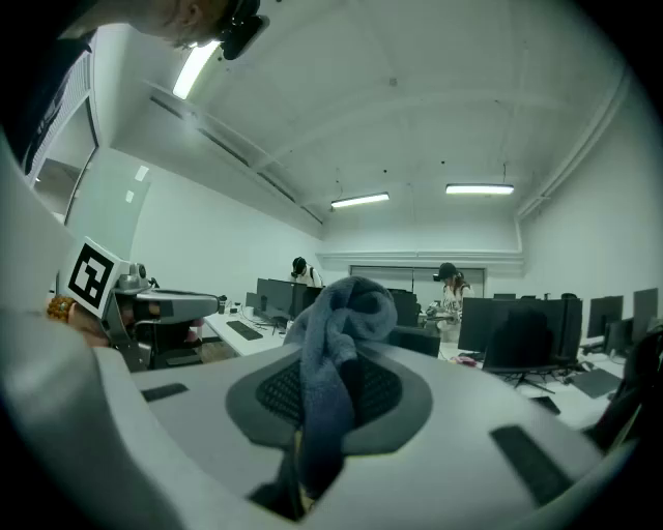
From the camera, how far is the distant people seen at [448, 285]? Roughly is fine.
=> About 55 inches.
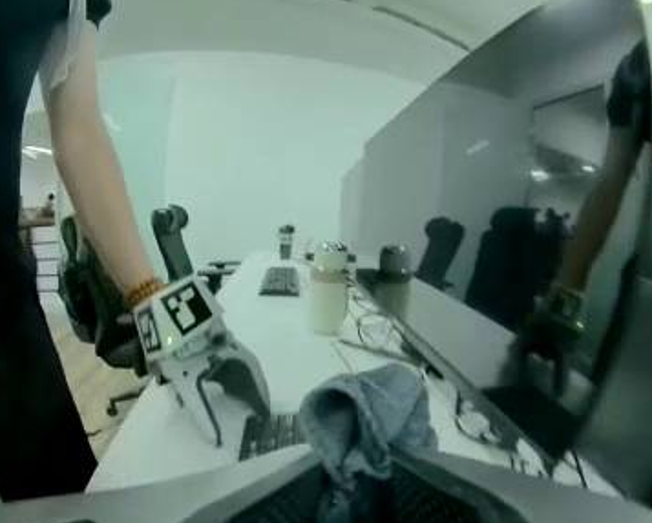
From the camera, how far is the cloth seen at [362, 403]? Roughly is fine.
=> About 4 inches.
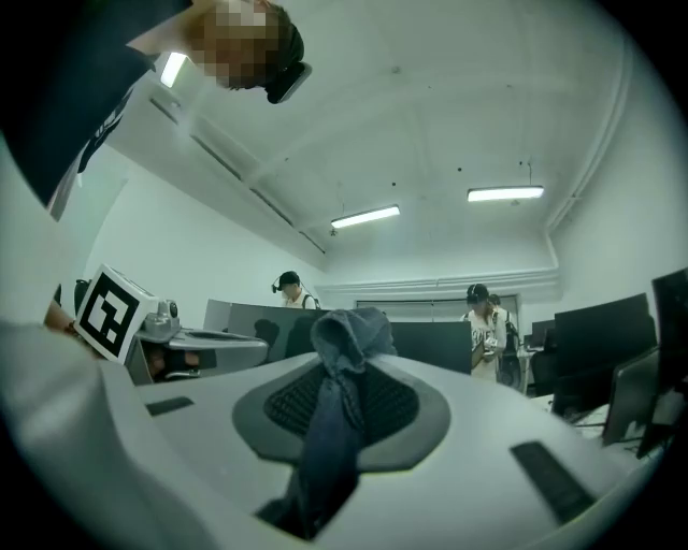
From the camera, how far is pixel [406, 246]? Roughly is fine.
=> About 130 inches.
